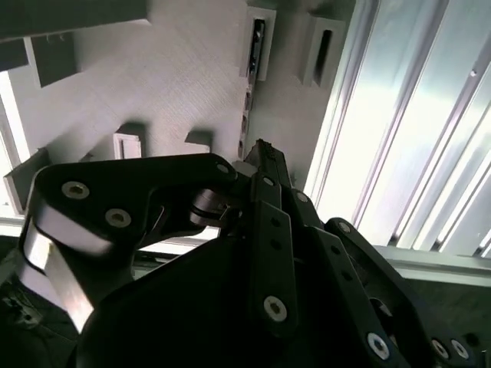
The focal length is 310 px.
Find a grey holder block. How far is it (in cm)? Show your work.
Location: (324, 37)
Edge pixels: (315, 82), (329, 19)
Size in the image = sqrt((329 - 315)^2 + (82 - 19)^2) = 65 px
True size: about 3.3 cm
Distance = focal length * true size / size in the image = 310 * 3.3 / 65 = 15.7 cm
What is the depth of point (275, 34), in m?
0.18
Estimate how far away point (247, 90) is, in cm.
19.2
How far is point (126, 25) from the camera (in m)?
0.18
